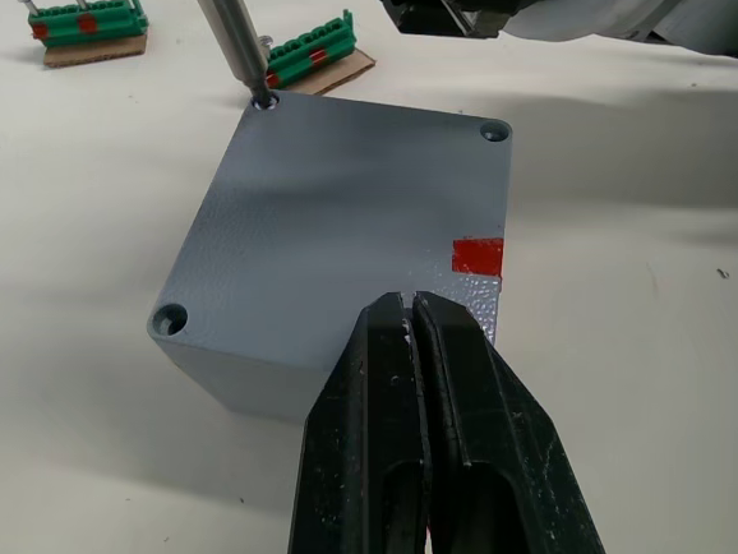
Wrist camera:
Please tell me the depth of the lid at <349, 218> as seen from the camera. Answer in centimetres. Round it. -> Estimated at 12 centimetres.
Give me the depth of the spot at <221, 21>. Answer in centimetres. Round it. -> Close to 11 centimetres.
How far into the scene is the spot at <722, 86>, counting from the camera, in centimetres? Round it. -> The camera is 22 centimetres from the spot at <722, 86>.
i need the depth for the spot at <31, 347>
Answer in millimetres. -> Maybe 156 millimetres.
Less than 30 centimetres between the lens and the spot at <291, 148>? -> yes
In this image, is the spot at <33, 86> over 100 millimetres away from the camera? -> yes
